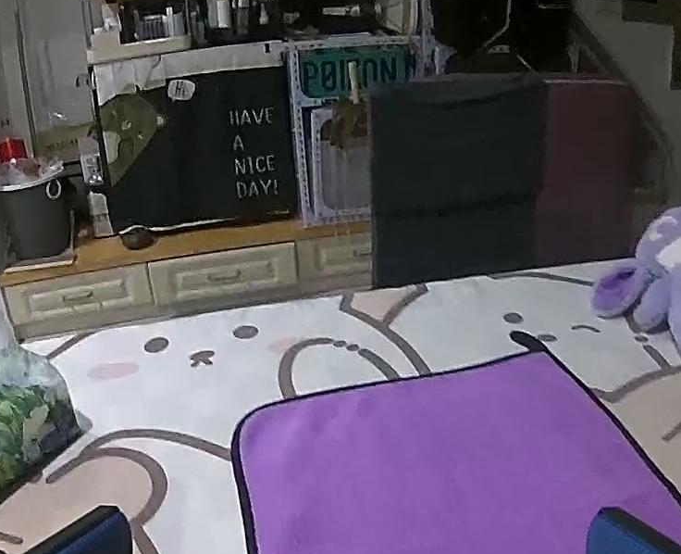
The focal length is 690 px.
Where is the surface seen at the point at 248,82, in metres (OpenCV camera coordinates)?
(-0.286, -0.606, 2.088)

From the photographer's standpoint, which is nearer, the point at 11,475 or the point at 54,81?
the point at 11,475

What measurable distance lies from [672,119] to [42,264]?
228.5 cm

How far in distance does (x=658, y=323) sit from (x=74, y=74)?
7.411ft

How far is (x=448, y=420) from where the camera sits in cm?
51.9

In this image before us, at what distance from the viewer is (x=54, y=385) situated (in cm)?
49.5

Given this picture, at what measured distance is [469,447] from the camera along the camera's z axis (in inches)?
19.30

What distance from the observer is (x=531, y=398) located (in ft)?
1.765

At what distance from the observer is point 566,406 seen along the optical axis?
20.82 inches

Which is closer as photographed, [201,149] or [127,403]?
[127,403]

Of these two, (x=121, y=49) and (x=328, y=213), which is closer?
(x=121, y=49)

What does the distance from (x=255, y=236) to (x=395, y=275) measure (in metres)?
0.924

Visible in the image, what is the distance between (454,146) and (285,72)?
94.5 cm

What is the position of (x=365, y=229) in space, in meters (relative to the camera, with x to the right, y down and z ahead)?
(0.079, -0.155, 2.257)

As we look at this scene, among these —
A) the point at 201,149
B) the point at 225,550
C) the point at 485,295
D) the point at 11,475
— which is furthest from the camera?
the point at 201,149

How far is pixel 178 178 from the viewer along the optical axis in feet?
7.158

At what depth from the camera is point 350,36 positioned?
2.094 meters

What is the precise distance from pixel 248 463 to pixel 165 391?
13.4cm

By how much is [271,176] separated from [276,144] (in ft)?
0.347

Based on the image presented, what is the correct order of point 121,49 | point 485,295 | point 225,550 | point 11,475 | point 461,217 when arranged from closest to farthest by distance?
1. point 225,550
2. point 11,475
3. point 485,295
4. point 461,217
5. point 121,49

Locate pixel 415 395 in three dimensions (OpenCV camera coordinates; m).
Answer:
(0.061, 0.095, 0.552)

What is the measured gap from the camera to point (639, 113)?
2.303 m

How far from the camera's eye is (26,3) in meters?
2.142
